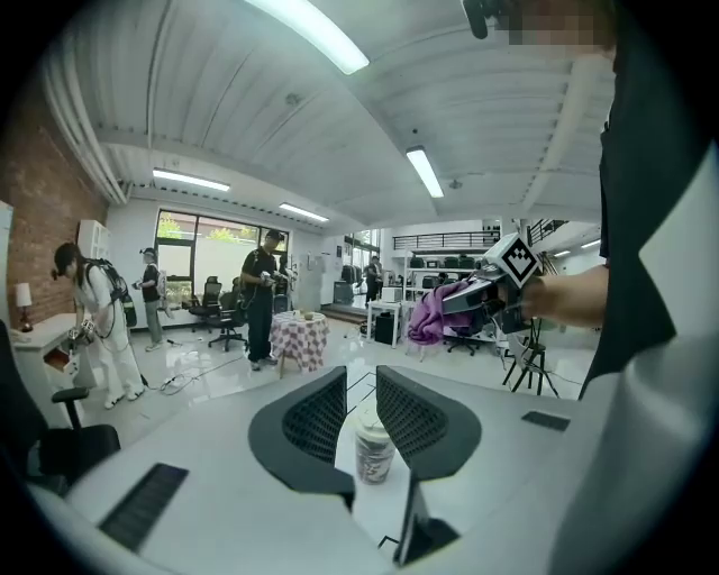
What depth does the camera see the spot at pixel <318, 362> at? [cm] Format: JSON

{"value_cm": 178.0}

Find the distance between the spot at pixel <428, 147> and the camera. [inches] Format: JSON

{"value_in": 72.0}

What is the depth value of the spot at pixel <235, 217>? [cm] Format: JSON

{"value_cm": 365.6}

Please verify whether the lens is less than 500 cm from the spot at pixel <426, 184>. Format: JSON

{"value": true}

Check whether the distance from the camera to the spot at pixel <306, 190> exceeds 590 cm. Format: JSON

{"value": false}

